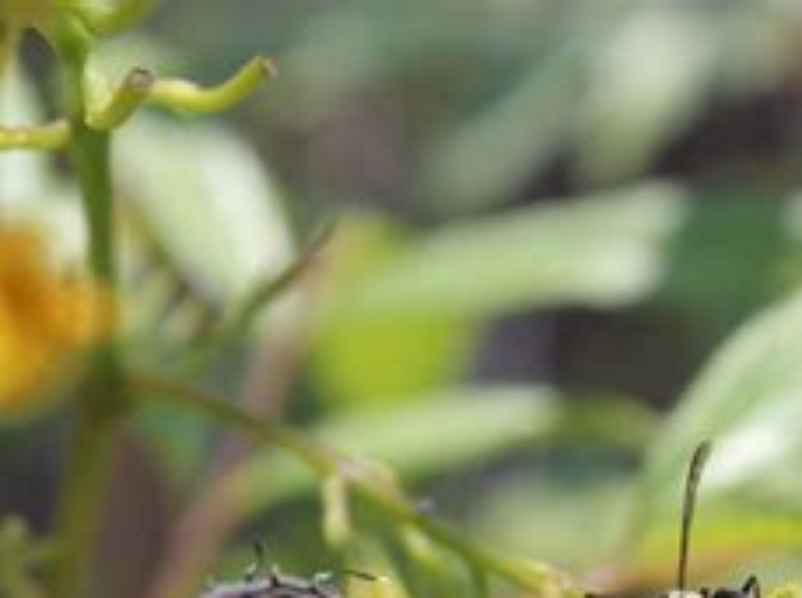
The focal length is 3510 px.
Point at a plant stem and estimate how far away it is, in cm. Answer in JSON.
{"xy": [351, 480], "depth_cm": 19.4}
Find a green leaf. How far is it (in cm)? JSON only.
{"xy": [604, 253], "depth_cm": 27.7}
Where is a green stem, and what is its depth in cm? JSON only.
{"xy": [106, 354], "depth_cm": 19.9}
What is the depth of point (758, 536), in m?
0.219
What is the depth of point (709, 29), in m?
0.334
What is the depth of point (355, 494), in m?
0.197
